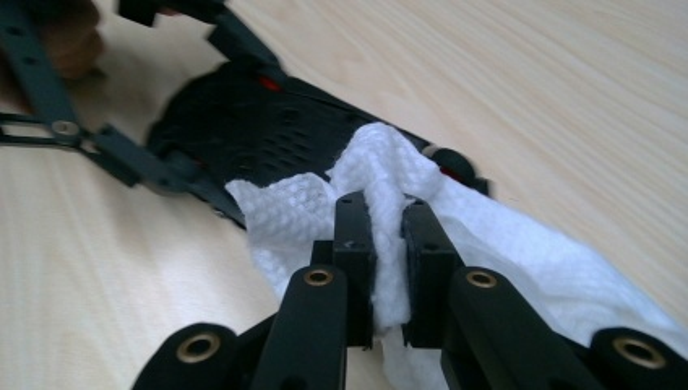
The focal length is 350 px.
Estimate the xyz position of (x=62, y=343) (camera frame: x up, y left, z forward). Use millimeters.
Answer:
(-56, 107, 133)

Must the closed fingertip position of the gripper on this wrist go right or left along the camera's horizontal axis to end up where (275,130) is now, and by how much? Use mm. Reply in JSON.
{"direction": "left", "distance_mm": 37}

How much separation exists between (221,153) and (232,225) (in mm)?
35

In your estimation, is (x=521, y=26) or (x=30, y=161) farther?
(x=521, y=26)

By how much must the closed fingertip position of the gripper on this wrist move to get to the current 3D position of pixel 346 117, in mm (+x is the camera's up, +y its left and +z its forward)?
(41, 7, 36)

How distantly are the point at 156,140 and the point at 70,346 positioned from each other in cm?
8.5

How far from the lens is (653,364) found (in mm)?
50

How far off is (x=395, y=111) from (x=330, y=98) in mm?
54

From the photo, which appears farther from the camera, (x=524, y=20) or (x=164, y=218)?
(x=524, y=20)

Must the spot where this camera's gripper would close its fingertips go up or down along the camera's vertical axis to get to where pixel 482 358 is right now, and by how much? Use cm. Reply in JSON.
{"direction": "down", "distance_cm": 1.7}

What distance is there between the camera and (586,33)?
9.03 inches

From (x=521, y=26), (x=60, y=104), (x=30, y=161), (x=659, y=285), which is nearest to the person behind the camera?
(x=60, y=104)

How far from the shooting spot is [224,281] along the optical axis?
0.145m

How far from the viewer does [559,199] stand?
163 millimetres

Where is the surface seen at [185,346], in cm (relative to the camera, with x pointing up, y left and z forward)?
(-2.4, 2.5, 5.5)

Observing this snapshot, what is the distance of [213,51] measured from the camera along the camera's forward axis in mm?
225

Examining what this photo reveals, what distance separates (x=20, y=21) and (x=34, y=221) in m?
0.089

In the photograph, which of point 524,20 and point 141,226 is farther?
point 524,20

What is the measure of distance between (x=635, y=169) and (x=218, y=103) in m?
0.200

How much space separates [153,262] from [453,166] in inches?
5.10

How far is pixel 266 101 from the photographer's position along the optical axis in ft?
0.503

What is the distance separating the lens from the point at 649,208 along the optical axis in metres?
0.159

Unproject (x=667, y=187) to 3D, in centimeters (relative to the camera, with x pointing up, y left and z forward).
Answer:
(0.4, -15.4, 16.5)

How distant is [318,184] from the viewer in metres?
0.109

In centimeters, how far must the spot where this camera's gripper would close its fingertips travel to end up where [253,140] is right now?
6.3

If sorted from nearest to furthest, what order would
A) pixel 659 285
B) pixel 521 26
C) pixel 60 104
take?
pixel 60 104 → pixel 659 285 → pixel 521 26

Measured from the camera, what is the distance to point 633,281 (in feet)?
0.465
